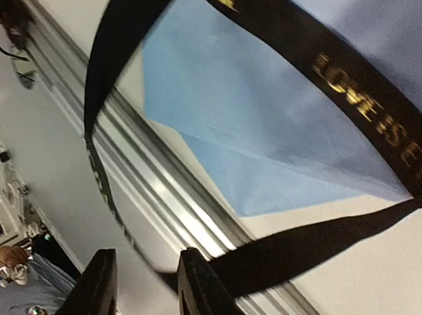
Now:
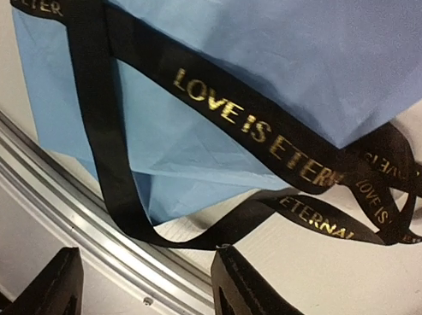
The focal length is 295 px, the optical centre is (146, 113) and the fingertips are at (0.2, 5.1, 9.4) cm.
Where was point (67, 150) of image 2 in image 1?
[174, 124]
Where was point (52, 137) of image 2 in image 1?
[163, 110]
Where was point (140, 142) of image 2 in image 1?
[262, 127]
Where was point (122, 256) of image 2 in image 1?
[194, 229]
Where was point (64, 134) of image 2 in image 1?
[177, 108]
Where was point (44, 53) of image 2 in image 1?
[170, 19]
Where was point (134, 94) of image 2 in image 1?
[264, 75]
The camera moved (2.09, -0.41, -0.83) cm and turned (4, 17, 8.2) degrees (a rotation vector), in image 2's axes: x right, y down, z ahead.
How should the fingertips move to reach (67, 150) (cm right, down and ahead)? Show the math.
In image 1: (174, 124)
Lens distortion: too large to triangulate
Depth ~ 21.9 cm
Right of the camera ~ -6.0 cm
Down from the camera ~ 2.9 cm
Offset = (right, down, depth) - fingertips = (-6.0, 2.9, 21.9) - (0.2, 5.1, 9.4) = (-6.2, -2.2, 12.5) cm
Is that point where the fingertips would close? no
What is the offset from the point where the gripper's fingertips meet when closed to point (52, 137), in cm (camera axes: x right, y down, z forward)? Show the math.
In image 1: (163, 110)
Lens distortion: too large to triangulate
Depth ~ 22.3 cm
Right of the camera ~ -7.3 cm
Down from the camera ~ 1.9 cm
Offset = (right, down, depth) - fingertips = (-7.3, 1.9, 22.3) - (0.2, 5.1, 9.4) = (-7.5, -3.2, 12.9) cm
Is that point where the fingertips would close? no
